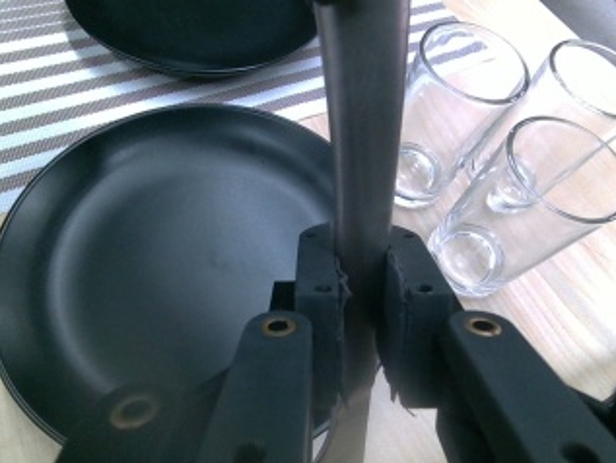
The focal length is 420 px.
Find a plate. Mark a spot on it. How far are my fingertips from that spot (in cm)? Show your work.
Where the fingertips would meet: pixel (353, 257), depth ≈ 11.2 cm
Plate: pixel (193, 37), depth ≈ 34.1 cm
Ahead = object depth − fingertip depth = 34.1 − 11.2 = 22.9 cm
Right of the fingertips ≈ -11.1 cm
Down from the fingertips ≈ -16.4 cm
Straight-line distance = √(ahead² + right² + down²) = √(22.9² + (-11.1)² + (-16.4)²) = 30.3 cm
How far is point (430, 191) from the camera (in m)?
0.286
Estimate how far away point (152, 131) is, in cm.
26.4
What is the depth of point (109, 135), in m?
0.253
